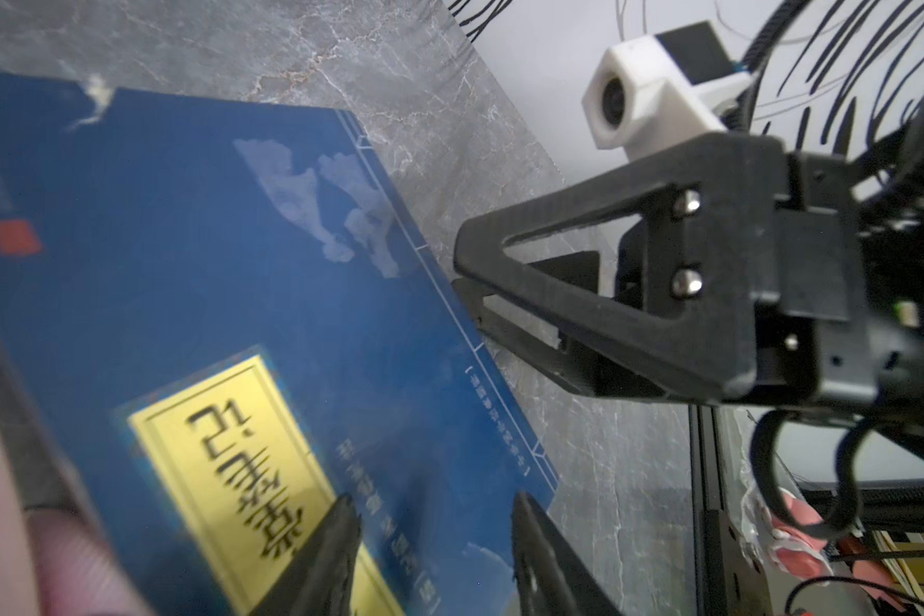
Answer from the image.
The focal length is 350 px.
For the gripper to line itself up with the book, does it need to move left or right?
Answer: left
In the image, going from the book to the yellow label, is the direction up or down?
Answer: down
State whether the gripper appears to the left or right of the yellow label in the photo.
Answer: right
